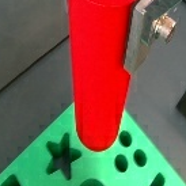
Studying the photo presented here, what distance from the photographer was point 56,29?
47.2 cm

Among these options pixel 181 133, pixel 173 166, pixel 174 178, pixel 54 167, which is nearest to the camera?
pixel 174 178

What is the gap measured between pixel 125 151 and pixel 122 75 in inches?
8.22

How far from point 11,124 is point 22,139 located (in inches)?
1.25

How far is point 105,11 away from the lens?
112mm

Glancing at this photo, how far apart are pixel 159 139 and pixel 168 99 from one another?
0.07 metres

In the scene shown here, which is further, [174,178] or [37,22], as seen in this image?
[37,22]

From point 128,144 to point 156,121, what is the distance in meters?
0.09

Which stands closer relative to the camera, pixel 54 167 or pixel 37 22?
pixel 54 167

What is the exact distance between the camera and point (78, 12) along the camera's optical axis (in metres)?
0.12

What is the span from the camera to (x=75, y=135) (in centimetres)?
34.9

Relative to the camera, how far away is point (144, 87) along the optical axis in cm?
45.8

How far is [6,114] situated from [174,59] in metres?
0.38

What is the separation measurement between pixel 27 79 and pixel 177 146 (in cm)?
31.2

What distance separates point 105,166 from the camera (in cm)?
33.4

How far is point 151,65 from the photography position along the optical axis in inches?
19.05

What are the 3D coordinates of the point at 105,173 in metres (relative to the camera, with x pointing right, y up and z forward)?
(0.018, -0.091, 0.330)

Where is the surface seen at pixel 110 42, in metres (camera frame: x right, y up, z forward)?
(0.011, 0.023, 0.128)

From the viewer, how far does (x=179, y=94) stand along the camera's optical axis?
460 millimetres

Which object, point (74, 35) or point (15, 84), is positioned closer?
point (74, 35)

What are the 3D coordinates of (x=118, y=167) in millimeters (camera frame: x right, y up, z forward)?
(44, -95, 372)

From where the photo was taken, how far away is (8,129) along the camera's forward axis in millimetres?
394

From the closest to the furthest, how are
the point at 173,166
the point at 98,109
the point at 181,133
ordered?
1. the point at 98,109
2. the point at 173,166
3. the point at 181,133
